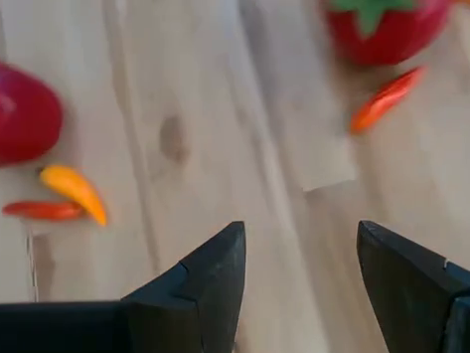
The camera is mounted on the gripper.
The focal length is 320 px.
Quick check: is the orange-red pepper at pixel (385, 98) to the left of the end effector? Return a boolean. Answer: False
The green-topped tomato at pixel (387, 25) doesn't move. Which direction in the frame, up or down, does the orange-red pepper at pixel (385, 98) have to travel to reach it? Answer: Up.
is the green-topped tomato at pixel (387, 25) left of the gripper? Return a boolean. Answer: False
